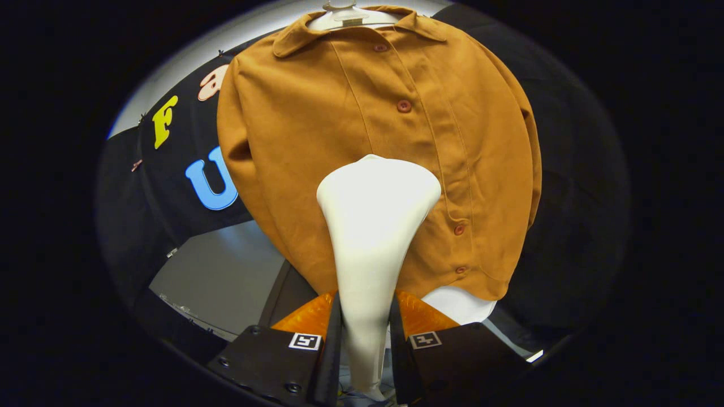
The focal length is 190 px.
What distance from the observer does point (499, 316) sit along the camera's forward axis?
510 mm

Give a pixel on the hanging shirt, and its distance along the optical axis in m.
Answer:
(317,130), 0.171 m

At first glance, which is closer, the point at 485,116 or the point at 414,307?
the point at 414,307

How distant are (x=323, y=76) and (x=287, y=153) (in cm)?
10.8

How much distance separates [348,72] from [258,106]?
10.8cm

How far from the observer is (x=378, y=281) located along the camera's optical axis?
112 mm

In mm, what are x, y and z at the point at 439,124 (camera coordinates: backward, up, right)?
(-164, 105, 78)

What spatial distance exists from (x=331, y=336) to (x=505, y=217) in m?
0.259

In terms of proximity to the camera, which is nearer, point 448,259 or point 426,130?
point 426,130

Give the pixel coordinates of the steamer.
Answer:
(373, 226)

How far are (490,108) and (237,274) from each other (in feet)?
1.347

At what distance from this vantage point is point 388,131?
0.565ft

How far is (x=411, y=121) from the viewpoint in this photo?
0.165m

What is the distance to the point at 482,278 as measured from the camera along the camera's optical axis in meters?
0.245

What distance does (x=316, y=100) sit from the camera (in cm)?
15.5

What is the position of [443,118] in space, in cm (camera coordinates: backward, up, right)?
(-16.1, 11.3, 8.2)

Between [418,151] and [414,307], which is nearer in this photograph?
[414,307]

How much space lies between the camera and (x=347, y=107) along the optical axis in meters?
0.160

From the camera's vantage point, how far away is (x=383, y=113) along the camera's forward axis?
0.164 metres
